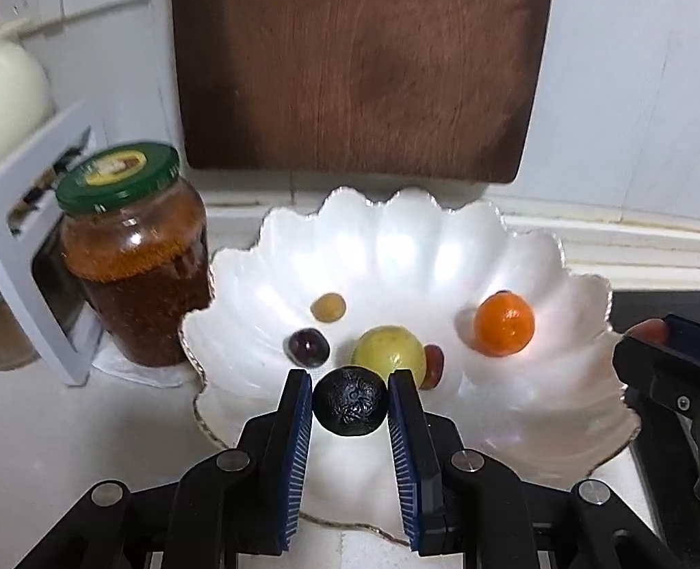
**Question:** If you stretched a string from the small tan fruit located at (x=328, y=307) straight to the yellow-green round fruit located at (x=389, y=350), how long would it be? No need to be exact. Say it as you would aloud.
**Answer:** Eight centimetres.

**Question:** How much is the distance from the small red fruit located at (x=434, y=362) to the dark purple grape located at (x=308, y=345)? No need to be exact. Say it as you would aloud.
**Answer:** Nine centimetres.

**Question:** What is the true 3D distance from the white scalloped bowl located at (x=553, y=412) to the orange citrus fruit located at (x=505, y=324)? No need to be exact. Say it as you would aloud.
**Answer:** Seven centimetres.

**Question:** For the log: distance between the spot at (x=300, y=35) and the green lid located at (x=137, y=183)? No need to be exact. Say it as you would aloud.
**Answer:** Fifteen centimetres.

